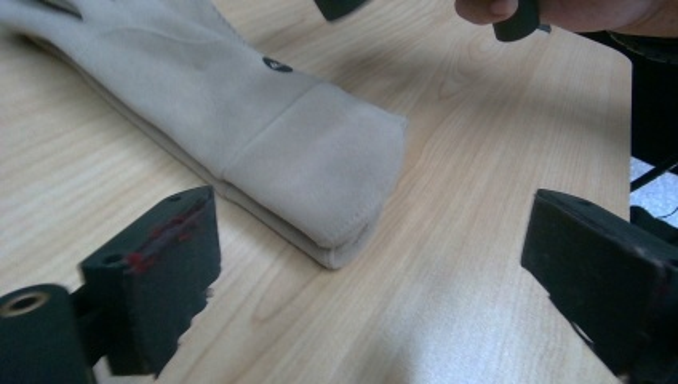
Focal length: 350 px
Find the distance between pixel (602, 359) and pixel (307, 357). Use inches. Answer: Looks like 3.2 in.
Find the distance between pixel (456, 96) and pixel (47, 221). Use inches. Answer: Looks like 9.3 in.
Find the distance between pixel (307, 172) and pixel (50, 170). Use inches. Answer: Looks like 4.3 in.
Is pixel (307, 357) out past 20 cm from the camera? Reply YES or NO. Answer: NO
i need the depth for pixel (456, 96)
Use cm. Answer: 24.1 cm or so.
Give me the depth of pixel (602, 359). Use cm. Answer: 6.8 cm.
